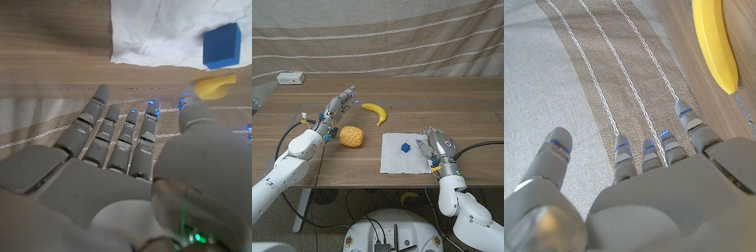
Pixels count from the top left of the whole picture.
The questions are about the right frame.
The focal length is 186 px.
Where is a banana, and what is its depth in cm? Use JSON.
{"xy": [714, 26], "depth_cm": 23.3}
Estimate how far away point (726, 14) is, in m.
0.228
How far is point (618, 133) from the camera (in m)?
0.579
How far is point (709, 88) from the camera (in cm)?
39.7
